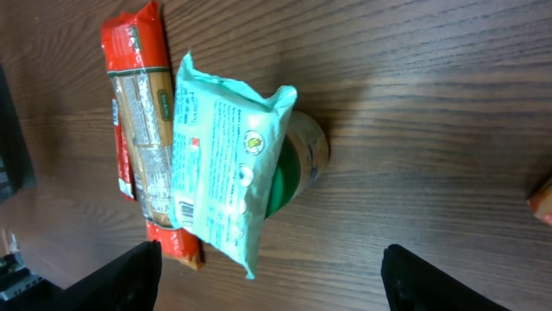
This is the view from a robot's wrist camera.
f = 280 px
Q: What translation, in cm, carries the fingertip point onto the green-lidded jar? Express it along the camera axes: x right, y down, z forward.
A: (2.1, -3.2, 9.6)
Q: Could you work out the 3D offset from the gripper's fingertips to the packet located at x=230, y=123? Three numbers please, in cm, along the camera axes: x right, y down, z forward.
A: (-2.2, -5.0, 5.0)
